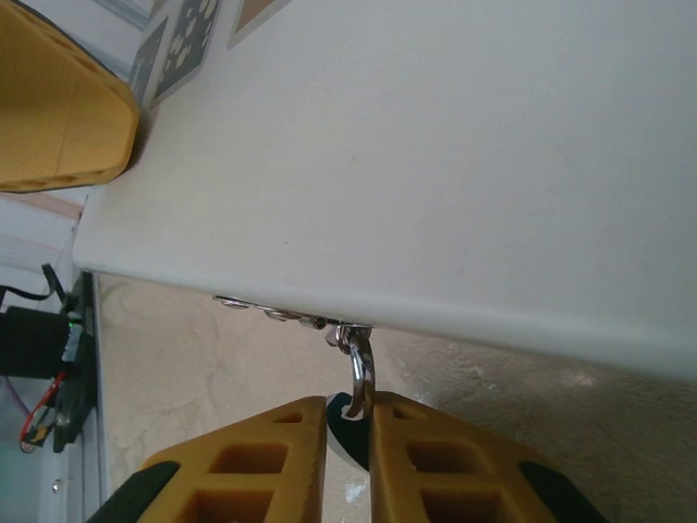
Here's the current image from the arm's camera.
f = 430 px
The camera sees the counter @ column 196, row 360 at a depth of 9.5 in.
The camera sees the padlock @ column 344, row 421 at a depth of 3.6 in.
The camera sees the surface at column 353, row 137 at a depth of 2.0 in.
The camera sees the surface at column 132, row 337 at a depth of 13.0 in.
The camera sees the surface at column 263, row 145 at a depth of 2.6 in.
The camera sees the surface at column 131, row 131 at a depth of 4.5 in.
